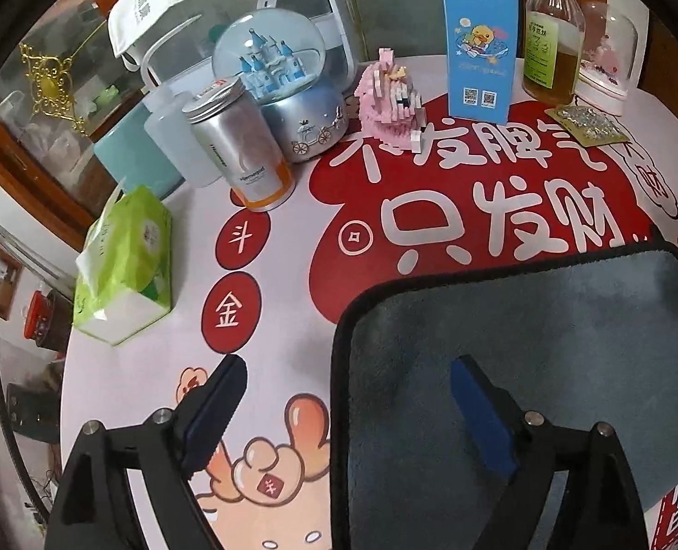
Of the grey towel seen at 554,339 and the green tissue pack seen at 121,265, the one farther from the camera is the green tissue pack.
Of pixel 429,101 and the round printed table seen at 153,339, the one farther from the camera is pixel 429,101.
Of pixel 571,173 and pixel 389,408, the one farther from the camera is pixel 571,173.
